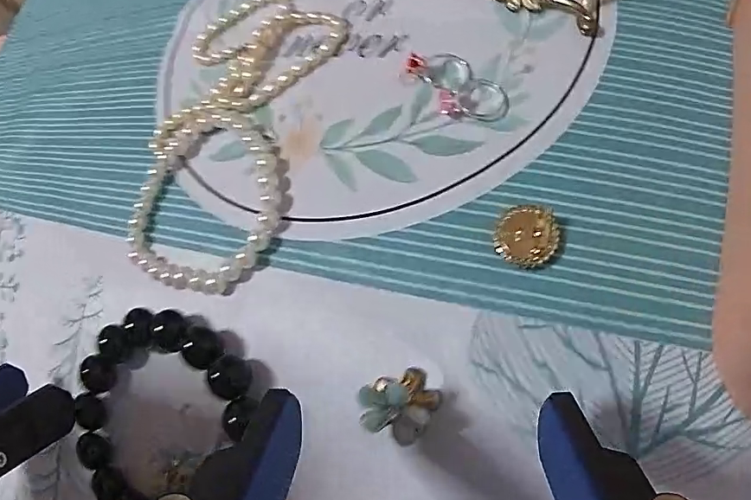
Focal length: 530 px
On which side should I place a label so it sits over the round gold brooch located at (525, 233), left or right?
right
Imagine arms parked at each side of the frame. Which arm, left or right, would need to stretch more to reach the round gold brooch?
left
